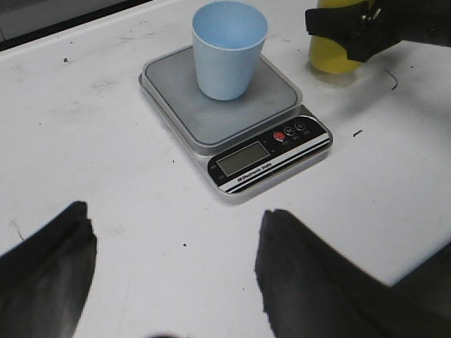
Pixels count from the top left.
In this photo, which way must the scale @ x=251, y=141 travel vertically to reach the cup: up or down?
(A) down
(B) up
B
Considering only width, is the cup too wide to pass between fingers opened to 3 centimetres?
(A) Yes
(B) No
A
